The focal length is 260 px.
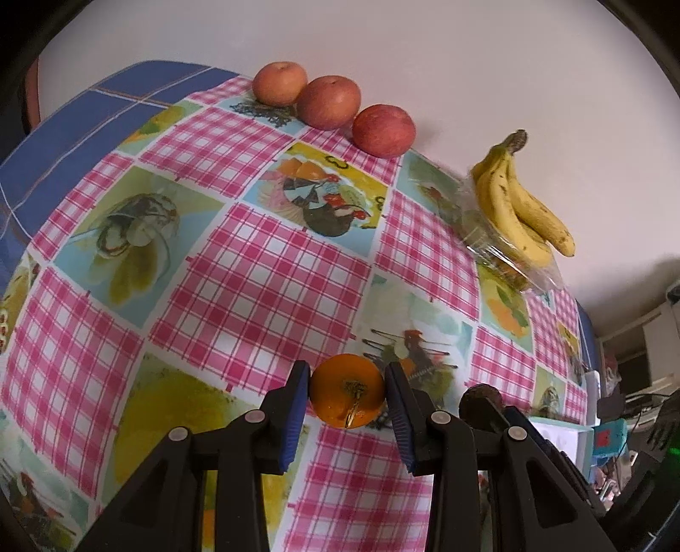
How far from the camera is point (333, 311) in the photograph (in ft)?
0.594

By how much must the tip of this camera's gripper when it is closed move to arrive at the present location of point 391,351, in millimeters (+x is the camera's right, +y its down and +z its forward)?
(35, 4, 57)

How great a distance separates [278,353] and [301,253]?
7.5 centimetres

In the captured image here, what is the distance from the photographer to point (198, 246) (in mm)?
158

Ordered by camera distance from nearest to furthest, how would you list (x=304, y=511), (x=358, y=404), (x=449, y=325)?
(x=358, y=404), (x=304, y=511), (x=449, y=325)

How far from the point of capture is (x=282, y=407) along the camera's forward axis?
0.080 metres

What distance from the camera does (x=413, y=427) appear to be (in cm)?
7.2

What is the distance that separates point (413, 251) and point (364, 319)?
0.089 meters

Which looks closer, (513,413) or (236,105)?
(513,413)

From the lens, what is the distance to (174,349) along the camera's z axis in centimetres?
12.9

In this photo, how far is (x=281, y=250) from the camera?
0.182 meters

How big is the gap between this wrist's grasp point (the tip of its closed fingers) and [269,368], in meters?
0.050

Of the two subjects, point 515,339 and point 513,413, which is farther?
point 515,339

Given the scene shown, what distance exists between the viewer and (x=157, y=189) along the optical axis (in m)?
0.157

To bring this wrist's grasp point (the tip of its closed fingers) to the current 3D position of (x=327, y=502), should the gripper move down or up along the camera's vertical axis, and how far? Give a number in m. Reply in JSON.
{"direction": "down", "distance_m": 0.093}

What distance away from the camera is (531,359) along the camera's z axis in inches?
9.86

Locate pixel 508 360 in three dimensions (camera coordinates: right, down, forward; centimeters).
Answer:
(17.5, 6.6, 23.4)

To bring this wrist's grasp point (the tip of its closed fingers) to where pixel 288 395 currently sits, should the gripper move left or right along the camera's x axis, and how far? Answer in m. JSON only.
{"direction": "left", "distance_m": 0.020}

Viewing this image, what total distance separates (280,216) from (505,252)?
235 mm

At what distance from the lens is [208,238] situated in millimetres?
163

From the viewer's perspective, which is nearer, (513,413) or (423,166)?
(513,413)

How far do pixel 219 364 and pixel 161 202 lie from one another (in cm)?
13.3

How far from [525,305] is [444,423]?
0.314 meters

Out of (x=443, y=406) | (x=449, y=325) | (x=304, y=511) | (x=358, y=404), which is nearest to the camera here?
(x=358, y=404)

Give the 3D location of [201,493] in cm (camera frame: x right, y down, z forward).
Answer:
(-4.2, 5.8, 5.2)

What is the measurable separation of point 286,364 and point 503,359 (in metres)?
0.216

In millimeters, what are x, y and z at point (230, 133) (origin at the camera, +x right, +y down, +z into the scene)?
(-115, -169, 207)
